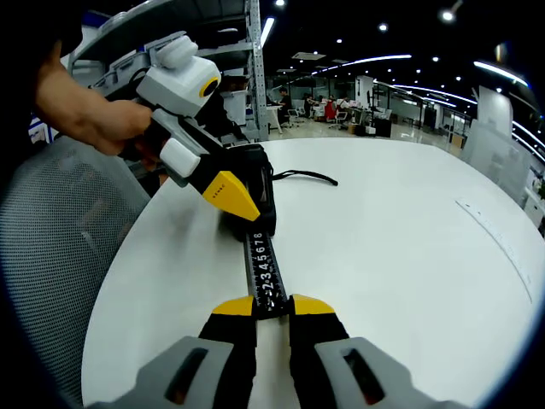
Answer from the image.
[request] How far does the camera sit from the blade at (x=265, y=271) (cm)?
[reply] About 13.6 cm from the camera.
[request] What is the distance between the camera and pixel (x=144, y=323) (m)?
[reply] Close to 0.101 m.
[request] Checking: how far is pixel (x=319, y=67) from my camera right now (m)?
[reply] Depth: 4.782 m.
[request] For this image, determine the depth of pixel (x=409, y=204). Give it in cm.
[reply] Pixel (x=409, y=204) sits about 21.9 cm away.
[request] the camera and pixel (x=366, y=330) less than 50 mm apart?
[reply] No.
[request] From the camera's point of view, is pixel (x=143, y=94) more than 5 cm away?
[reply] Yes.
